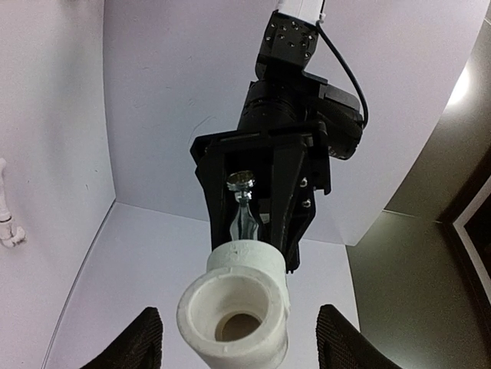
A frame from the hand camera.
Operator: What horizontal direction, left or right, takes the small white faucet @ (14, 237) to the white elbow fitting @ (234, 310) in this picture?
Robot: right
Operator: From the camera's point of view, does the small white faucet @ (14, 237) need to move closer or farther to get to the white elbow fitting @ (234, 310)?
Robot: closer
